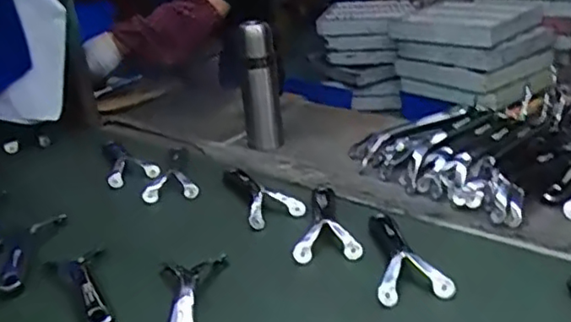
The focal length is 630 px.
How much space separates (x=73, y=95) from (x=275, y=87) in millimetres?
473

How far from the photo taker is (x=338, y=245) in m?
0.839

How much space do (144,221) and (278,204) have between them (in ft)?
0.725

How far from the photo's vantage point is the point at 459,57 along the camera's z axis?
2.706 meters

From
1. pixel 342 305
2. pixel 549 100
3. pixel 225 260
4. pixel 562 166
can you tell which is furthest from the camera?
pixel 549 100

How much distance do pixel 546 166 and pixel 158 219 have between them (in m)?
0.607

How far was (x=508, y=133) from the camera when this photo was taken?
3.287ft

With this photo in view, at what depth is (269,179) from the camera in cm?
107.8

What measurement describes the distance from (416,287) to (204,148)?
59.4 cm

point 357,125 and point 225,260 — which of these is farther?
point 357,125

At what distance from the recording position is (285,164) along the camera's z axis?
1120 millimetres

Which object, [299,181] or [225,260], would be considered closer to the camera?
[225,260]

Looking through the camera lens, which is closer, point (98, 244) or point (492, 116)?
point (98, 244)

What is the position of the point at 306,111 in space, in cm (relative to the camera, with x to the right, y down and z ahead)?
(4.6, -11.2, 141.6)

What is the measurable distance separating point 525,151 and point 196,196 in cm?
52.5

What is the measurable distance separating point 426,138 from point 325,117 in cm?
34.8

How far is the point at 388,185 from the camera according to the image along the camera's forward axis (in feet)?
3.374

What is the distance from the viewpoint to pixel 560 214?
875 millimetres

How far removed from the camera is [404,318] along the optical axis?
71.9 centimetres

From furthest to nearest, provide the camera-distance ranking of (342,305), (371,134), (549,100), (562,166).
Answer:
(549,100) > (371,134) > (562,166) > (342,305)

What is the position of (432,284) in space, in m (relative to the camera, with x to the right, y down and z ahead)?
(0.173, 0.145, 0.744)

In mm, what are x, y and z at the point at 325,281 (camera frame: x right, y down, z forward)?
(51, 152, 798)

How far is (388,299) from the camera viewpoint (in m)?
0.733
